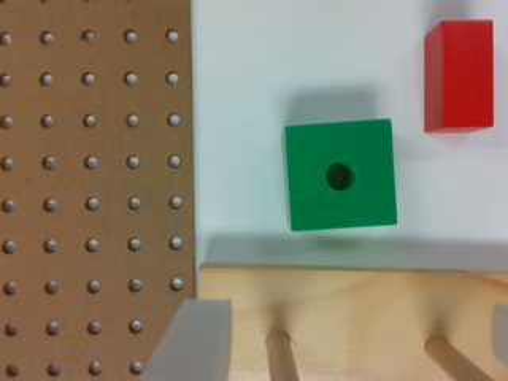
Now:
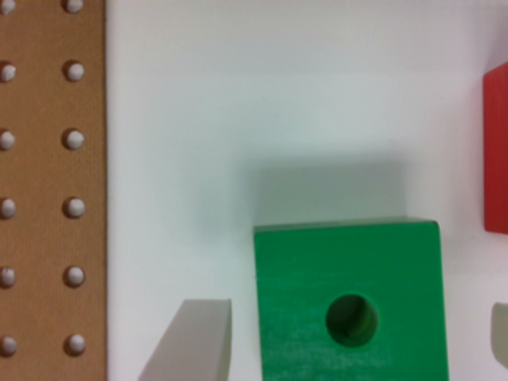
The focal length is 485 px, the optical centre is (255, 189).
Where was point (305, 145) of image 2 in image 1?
[314, 80]
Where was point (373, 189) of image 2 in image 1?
[356, 108]
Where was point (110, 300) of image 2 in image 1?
[195, 176]
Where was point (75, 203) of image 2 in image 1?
[174, 118]
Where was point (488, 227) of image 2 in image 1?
[426, 130]
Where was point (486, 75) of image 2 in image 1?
[426, 36]
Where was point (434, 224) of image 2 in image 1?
[388, 120]
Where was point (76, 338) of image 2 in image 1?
[176, 199]
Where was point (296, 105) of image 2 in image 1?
[308, 56]
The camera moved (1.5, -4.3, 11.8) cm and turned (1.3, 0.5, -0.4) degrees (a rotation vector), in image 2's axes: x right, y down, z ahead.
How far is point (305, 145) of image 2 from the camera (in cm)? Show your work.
Match in image 1: (314, 80)
Lens distortion: small
Without the rotation = (314, 80) rotated by (-1.3, -0.5, 0.4) degrees = (310, 92)
Disparity in y = 92 - 145 = -53 px
Pixels from centre = 92 - 189 = -97 px
Depth = (focal length * move down - pixels from centre * move ahead) / disparity = (485 * (-4.3) - (-97) * 11.8) / (-53) = (-2085.5 - (-1144.6)) / (-53) = -940.9 / (-53) = 17.8 cm
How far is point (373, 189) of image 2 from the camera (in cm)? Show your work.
Match in image 1: (356, 108)
Lens distortion: small
Without the rotation = (356, 108) rotated by (-1.3, -0.5, 0.4) degrees = (352, 120)
Disparity in y = 120 - 189 = -69 px
Pixels from centre = 120 - 189 = -69 px
Depth = (focal length * move down - pixels from centre * move ahead) / disparity = (485 * (-4.3) - (-69) * 11.8) / (-69) = (-2085.5 - (-814.2)) / (-69) = -1271.3 / (-69) = 18.4 cm
